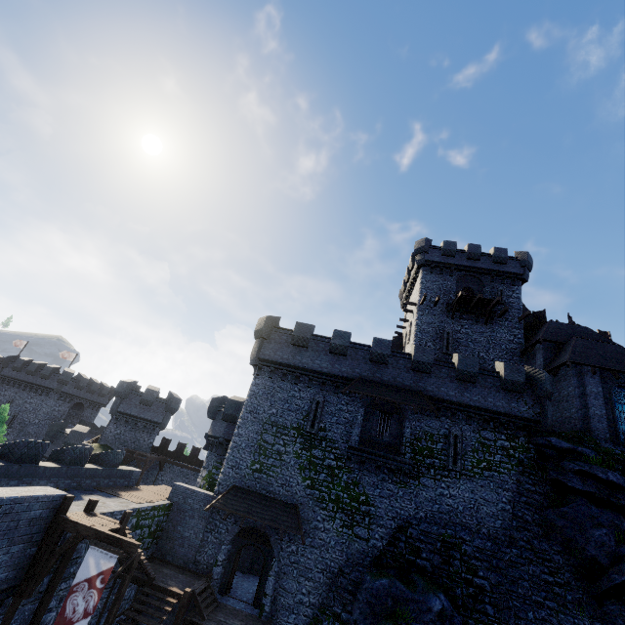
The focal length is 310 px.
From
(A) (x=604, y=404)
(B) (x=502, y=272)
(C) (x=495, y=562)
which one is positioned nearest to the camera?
(C) (x=495, y=562)

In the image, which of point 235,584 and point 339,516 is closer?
point 339,516

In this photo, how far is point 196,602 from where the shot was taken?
1548 cm

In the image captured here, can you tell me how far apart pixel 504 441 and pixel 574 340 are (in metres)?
10.7

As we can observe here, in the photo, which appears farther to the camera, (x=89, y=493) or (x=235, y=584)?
(x=235, y=584)

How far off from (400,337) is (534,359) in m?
14.0

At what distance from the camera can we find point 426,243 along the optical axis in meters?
33.8

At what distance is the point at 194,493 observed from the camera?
20.1m

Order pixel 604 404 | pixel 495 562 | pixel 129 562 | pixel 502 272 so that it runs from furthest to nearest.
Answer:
pixel 502 272 > pixel 604 404 > pixel 495 562 > pixel 129 562

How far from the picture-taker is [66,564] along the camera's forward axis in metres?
12.3

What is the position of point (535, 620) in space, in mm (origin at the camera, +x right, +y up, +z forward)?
(11230, -15505, 15727)

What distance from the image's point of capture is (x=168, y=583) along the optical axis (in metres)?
15.9

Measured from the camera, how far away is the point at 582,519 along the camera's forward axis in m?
17.3

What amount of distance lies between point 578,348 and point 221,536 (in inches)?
1097

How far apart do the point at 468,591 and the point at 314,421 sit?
469 inches

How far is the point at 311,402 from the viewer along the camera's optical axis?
2228 cm

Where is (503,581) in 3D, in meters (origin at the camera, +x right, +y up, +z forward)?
(10.20, -14.37, 16.69)

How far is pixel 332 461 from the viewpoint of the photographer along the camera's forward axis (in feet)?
67.0

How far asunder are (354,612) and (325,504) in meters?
5.07

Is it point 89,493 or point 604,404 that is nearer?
point 89,493

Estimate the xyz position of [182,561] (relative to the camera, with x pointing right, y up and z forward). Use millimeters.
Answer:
(-7705, -14688, 18469)

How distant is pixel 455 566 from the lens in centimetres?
1706

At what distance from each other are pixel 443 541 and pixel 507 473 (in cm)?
575
